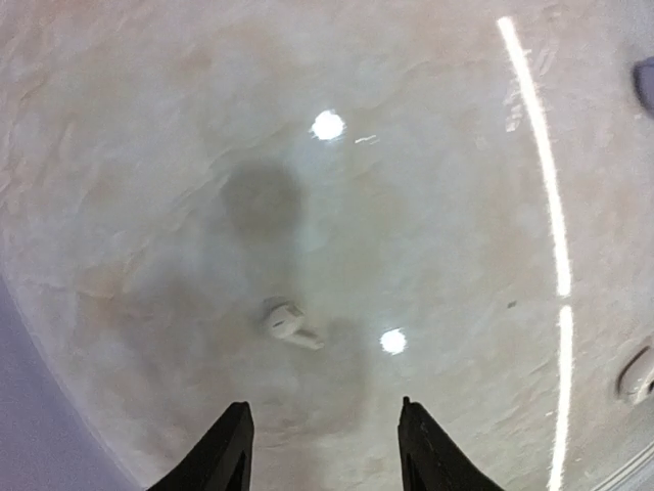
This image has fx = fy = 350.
**Question:** Depth reading at the spot at pixel <356, 438>? Use inches. A rough figure will do. Leave out the unit.
**Answer:** 8

**Question:** Range to the spot at pixel <561, 256>? Use inches. A rough figure will do. Leave out the unit.
**Answer:** 7

**Question:** What's the camera's distance to the spot at pixel <228, 257>? Use inches. A rough figure will do. Leave out the unit.
**Answer:** 7

**Question:** distance from camera to the spot at pixel <579, 52>? Use inches. A rough figure will do. Leave out the unit.
**Answer:** 6

**Question:** What distance is the spot at pixel <428, 362> from the camera at? Use inches. A rough figure will do. Leave out the unit.
**Answer:** 7

